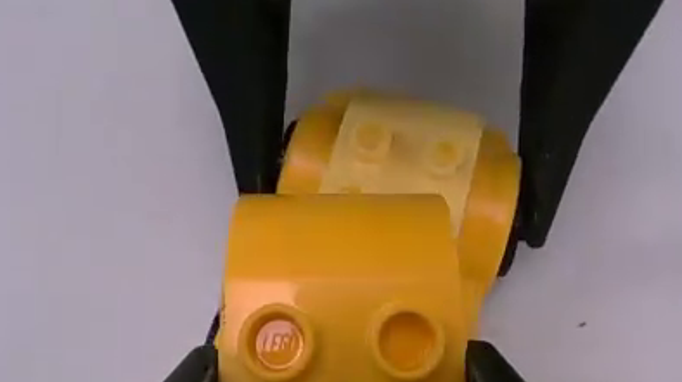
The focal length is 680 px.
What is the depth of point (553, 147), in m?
0.146
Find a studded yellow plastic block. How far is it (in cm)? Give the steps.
Location: (364, 144)
Opposite edges: (312, 110), (506, 241)
Size in the image = √((506 - 312)² + (241 - 110)²) = 234 px
True size ≈ 5.2 cm
Depth = focal length × true size / size in the image = 680 × 5.2 / 234 = 15.1 cm
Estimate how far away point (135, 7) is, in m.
0.221
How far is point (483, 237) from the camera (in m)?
0.145
